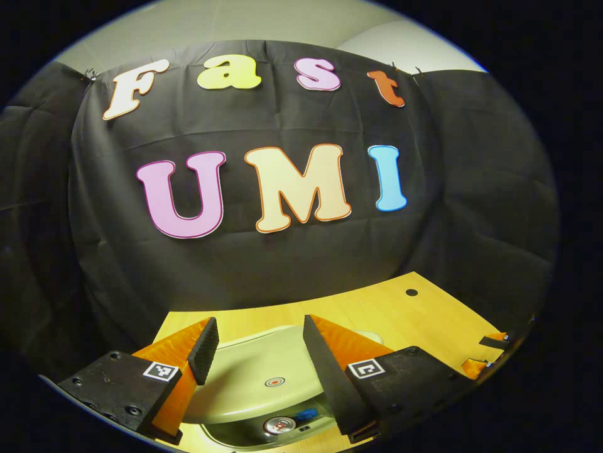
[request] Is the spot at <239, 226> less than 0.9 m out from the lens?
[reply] yes
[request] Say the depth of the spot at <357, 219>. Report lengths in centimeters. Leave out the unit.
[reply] 69.5
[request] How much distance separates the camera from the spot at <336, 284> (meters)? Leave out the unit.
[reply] 0.743
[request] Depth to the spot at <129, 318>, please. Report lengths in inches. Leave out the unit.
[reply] 20.3
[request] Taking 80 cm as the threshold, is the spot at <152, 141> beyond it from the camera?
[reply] no
